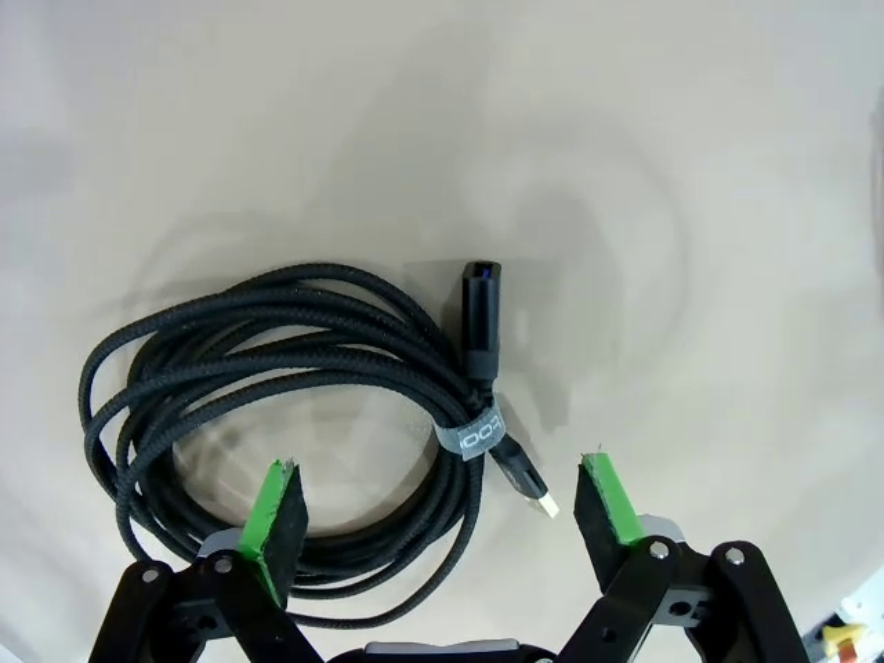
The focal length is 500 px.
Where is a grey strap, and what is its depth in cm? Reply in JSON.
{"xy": [470, 434], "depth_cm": 13.9}
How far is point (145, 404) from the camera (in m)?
0.132
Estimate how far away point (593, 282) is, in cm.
15.0
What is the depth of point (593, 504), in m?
0.122
